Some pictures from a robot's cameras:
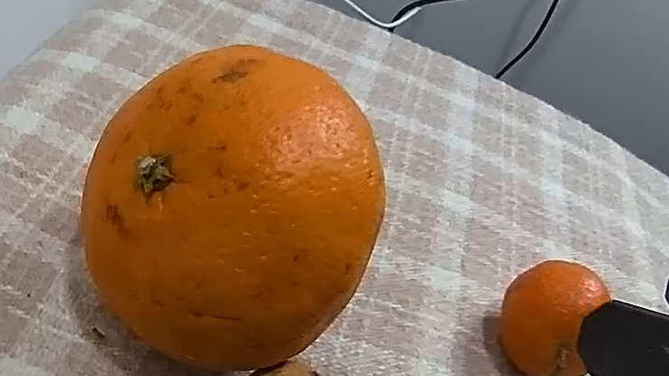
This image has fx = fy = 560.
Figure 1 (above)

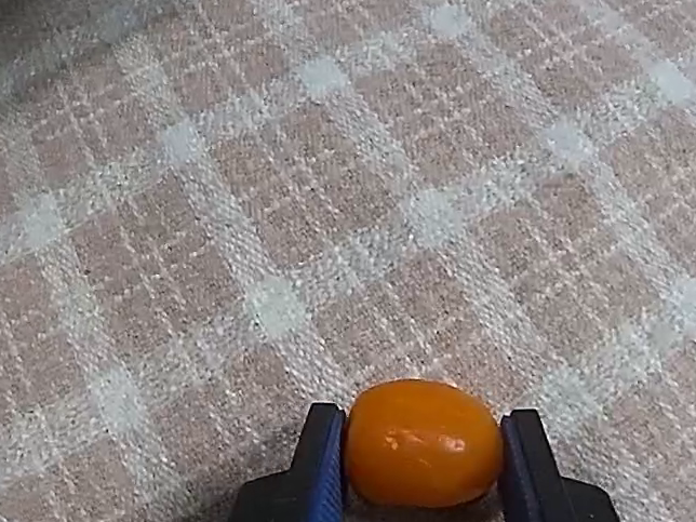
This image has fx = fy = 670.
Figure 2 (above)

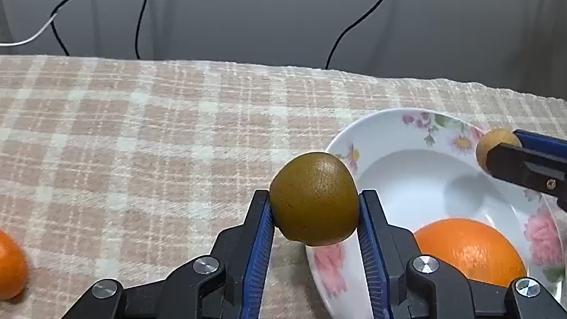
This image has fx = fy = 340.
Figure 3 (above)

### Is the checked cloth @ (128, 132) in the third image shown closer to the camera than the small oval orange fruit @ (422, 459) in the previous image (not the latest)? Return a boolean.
False

